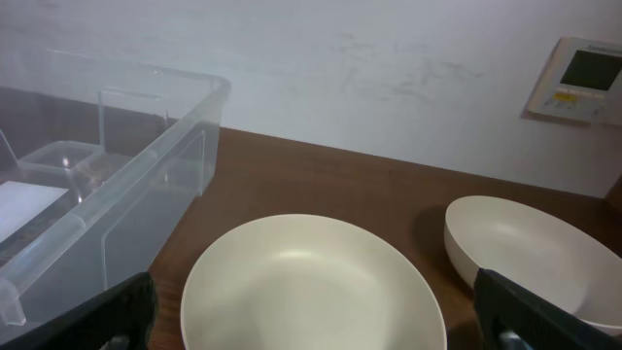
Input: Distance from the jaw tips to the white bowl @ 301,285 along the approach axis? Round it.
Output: 16 centimetres.
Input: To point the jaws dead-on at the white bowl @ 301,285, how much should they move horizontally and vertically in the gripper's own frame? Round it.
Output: Left by 1 centimetre, then down by 15 centimetres.
